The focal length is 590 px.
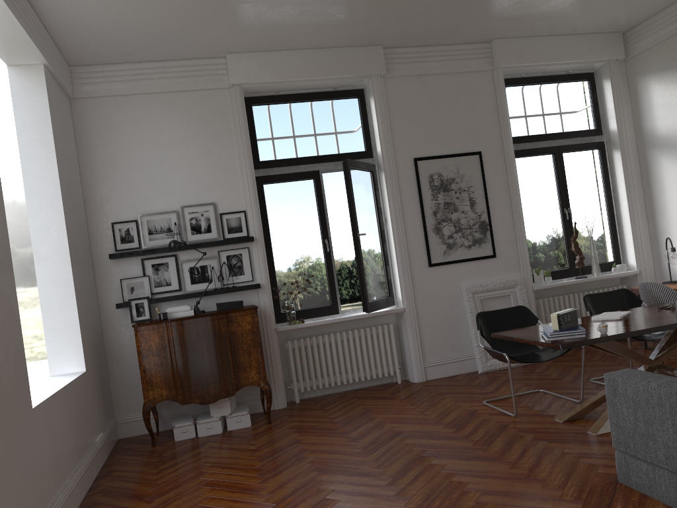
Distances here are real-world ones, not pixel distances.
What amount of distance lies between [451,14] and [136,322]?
4.67 metres

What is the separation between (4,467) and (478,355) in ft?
17.0

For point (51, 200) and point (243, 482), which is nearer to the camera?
point (243, 482)

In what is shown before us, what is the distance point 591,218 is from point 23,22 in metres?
6.84

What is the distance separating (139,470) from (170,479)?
19.4 inches

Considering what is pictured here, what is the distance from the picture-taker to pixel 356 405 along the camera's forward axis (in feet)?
20.5

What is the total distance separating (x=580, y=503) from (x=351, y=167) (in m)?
4.34

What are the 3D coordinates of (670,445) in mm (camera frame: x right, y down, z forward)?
(1709, 919, 3016)

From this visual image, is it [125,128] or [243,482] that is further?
[125,128]

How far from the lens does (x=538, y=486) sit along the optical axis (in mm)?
3552

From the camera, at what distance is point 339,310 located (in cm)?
707

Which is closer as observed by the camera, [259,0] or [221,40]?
[259,0]

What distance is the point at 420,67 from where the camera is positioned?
23.2 ft

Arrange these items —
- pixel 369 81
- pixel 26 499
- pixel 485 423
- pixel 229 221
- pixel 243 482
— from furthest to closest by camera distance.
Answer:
pixel 369 81 → pixel 229 221 → pixel 485 423 → pixel 243 482 → pixel 26 499

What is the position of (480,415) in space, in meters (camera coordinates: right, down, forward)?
(1.27, 1.33, 5.24)

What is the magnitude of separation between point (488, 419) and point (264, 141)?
4019mm

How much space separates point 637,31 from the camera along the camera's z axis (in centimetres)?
745

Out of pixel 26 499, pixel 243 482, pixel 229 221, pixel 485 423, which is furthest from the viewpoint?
pixel 229 221

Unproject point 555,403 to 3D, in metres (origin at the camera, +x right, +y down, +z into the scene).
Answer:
(1.96, 1.23, 5.29)

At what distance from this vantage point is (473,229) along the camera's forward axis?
7178 millimetres

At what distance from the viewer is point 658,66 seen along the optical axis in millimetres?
7227

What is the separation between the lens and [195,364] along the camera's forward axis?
18.9 feet

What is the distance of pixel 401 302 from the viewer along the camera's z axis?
275 inches
